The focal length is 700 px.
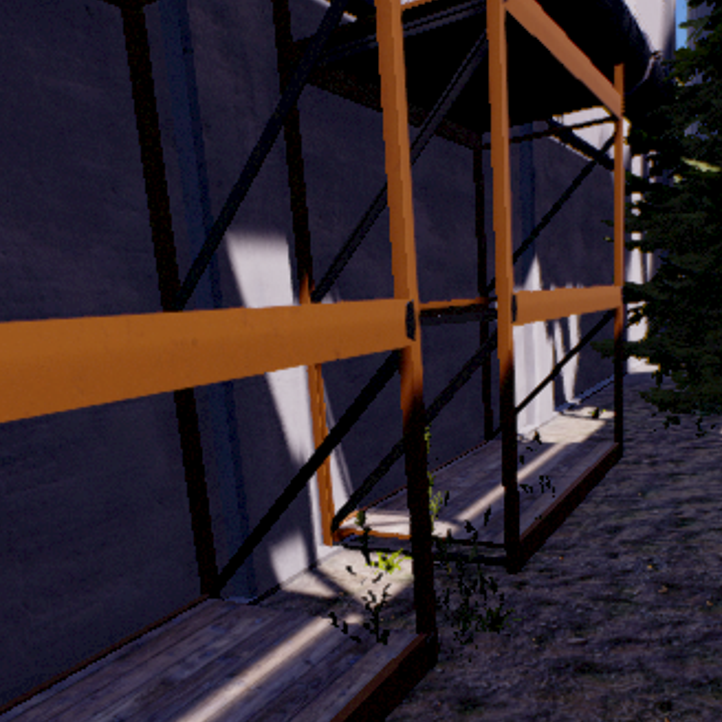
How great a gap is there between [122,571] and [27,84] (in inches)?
117

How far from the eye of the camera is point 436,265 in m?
9.21

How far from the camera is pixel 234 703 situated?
351cm

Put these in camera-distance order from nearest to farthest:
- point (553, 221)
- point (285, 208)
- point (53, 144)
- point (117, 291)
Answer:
point (53, 144) → point (117, 291) → point (285, 208) → point (553, 221)

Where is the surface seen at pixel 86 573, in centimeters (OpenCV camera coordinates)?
(-176, 136, 426)

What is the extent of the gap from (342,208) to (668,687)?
202 inches

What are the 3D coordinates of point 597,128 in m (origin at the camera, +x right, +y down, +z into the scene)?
(5.22, -5.00, 17.13)

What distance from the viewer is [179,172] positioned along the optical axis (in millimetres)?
5284

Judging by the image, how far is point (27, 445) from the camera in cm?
400

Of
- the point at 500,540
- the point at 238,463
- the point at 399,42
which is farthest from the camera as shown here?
the point at 500,540

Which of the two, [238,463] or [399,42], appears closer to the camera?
[399,42]

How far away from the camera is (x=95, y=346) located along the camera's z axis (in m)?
2.15

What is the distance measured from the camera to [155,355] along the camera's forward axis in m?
2.36

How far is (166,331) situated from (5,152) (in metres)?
2.37

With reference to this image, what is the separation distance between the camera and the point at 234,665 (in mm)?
3939

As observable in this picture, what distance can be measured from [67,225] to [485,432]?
731 centimetres

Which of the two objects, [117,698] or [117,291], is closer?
[117,698]

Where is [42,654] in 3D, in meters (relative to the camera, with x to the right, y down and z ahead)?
(-1.93, 1.77, 3.93)

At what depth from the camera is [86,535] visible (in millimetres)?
4291

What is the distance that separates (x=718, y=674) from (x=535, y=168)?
31.6 ft

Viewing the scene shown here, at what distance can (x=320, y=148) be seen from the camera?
22.8 feet

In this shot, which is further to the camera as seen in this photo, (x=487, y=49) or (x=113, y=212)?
(x=487, y=49)

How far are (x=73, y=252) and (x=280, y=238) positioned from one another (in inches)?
75.6
